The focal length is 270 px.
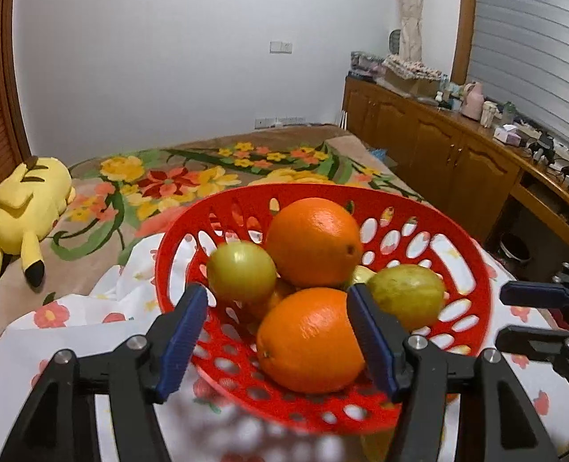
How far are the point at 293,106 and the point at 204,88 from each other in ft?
2.337

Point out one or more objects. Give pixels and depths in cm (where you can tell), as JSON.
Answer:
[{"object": "white flowered cloth", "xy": [68, 322]}, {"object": "floral bedspread", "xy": [192, 176], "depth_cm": 97.6}, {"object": "green fruit", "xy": [241, 271], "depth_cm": 18.5}]

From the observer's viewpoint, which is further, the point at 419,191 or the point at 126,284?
the point at 419,191

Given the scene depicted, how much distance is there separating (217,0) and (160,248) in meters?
1.892

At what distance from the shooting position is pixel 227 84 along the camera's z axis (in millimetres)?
1693

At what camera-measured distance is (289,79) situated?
182.8 cm

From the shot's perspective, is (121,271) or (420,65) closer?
(121,271)

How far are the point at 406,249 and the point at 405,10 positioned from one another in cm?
213.3

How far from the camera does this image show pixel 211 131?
188.0cm

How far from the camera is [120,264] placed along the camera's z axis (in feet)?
1.972

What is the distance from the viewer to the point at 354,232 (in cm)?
20.4

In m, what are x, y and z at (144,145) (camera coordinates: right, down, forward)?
(-1.026, -0.617, 1.732)

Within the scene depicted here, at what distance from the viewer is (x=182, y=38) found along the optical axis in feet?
4.456

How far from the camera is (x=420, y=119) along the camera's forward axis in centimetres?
140.6

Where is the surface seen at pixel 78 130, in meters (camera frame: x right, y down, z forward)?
(-1.463, -0.694, 1.431)

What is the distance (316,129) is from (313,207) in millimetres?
1268

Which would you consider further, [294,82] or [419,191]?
[294,82]

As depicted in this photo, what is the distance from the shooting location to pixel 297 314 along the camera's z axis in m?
0.169
